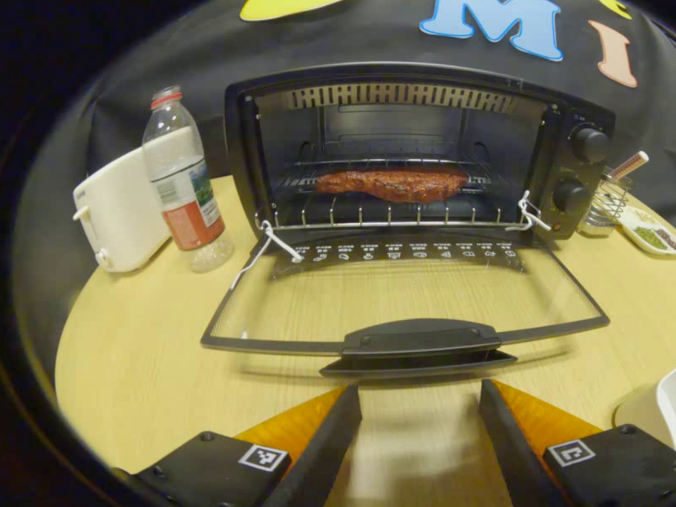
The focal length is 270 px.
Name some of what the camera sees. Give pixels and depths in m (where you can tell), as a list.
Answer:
- water bottle [182, 183]
- wire basket [608, 200]
- black electric oven [582, 116]: 0.128 m
- white toaster [119, 213]

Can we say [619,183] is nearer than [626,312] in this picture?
No

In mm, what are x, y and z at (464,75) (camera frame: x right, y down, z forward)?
(77, -153, 139)

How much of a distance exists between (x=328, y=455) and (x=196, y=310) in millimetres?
219

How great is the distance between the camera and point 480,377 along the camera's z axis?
0.141 meters

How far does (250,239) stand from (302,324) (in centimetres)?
17.8

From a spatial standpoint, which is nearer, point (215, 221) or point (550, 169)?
point (550, 169)

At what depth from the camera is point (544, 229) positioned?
0.709ft

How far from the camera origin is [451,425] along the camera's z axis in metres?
0.118

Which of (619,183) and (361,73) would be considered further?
(619,183)

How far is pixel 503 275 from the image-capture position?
214 mm

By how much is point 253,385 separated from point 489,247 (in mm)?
256

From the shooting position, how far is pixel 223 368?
0.185 meters

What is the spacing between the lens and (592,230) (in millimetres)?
237

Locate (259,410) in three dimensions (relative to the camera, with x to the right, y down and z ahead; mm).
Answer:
(-63, 117, 151)

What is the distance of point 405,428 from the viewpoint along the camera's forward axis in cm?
12.4

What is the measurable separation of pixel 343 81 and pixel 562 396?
0.304 m

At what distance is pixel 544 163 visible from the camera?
0.176m
